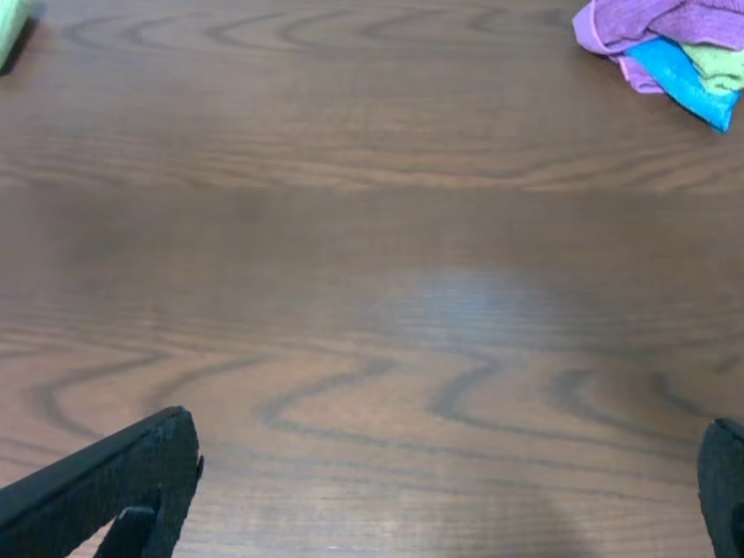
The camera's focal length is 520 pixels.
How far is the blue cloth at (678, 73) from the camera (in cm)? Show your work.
Physical size ≈ 12.0 cm
Edges: (641, 45), (732, 115)
Size in the image = √((732 − 641)² + (115 − 45)²) = 115 px
Distance = focal length × physical size ÷ size in the image = 520 × 12.0 ÷ 115 = 54.3 cm
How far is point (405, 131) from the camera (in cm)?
55.2
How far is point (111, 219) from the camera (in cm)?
51.4
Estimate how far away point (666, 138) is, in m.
0.53
